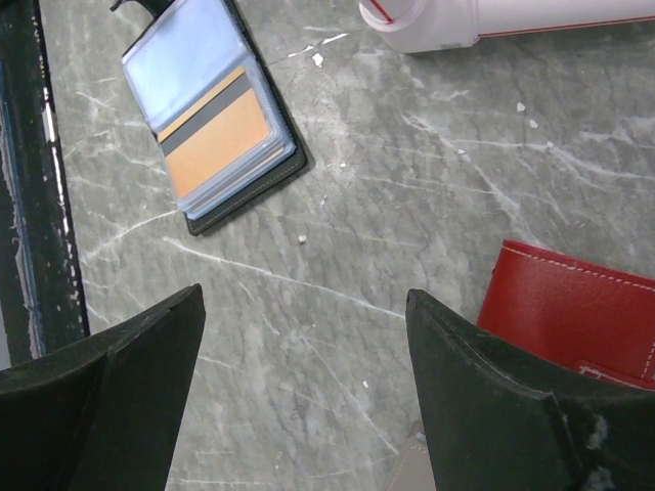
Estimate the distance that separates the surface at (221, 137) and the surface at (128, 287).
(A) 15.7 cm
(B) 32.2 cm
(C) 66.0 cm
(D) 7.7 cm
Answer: A
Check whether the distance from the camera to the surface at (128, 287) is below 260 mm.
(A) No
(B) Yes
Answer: A
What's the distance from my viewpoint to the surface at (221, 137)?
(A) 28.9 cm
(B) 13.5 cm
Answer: A
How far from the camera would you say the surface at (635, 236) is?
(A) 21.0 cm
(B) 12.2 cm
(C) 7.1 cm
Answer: A
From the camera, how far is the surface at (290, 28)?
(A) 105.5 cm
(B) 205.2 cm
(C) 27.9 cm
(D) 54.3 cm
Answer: C
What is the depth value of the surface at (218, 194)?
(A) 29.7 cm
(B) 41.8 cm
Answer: A
